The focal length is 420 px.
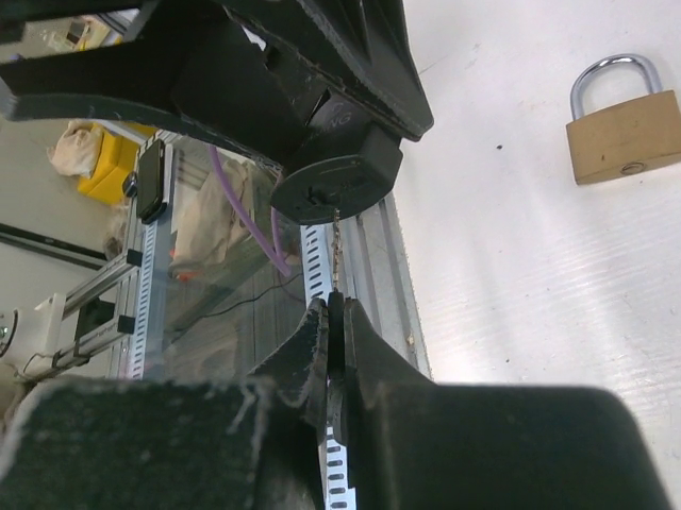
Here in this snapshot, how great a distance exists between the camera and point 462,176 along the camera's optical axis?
1.234ft

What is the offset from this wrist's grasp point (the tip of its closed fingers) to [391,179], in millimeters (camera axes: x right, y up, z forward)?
(18, 45, -6)

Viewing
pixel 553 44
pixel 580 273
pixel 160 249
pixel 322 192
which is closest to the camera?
pixel 322 192

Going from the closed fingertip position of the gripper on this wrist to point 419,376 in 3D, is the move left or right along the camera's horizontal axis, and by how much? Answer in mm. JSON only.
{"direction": "right", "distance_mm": 17}

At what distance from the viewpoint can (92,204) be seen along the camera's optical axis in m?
2.471

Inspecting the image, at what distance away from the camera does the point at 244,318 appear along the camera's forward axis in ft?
2.638

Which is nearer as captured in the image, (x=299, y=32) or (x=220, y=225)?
(x=299, y=32)

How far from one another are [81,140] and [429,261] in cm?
255.2

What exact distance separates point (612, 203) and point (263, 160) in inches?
9.98

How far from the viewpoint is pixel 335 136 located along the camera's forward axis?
151 millimetres

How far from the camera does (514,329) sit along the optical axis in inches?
12.13

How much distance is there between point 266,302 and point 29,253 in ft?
6.392

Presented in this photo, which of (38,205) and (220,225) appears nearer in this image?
(220,225)

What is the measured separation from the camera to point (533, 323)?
0.987 ft

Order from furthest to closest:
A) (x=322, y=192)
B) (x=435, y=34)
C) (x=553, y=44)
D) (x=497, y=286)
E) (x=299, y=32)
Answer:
(x=435, y=34)
(x=553, y=44)
(x=497, y=286)
(x=322, y=192)
(x=299, y=32)

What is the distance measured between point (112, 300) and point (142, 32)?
0.737 metres

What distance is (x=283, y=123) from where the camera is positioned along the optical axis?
7.29 inches

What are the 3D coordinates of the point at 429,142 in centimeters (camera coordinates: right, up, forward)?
(8.7, 11.5, 41.2)

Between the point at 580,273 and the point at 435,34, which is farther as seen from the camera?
the point at 435,34

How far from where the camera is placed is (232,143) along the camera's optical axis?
0.551 feet

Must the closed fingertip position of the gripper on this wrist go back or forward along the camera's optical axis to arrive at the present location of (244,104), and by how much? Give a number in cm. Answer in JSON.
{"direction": "forward", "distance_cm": 2.4}

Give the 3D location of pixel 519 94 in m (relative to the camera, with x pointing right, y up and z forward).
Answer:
(0.158, 0.146, 0.365)

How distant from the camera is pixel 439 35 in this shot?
447 mm

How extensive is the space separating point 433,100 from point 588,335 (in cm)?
27.1

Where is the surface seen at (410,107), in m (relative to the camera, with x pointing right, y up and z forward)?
(0.024, 0.054, 0.148)

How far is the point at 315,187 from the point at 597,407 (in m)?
0.133

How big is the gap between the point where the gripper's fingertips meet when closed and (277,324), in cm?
66.6
